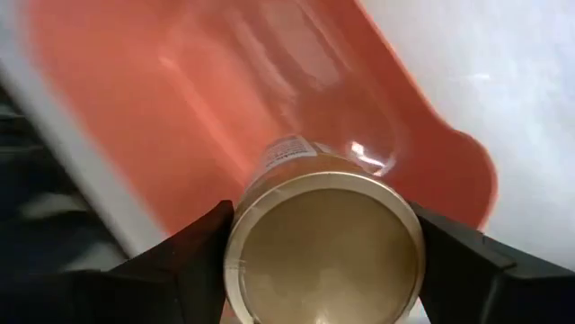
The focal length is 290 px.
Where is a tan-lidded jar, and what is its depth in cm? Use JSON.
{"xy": [324, 262], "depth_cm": 8.3}
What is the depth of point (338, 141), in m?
0.27
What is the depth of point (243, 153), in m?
0.29
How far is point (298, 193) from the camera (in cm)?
8.0
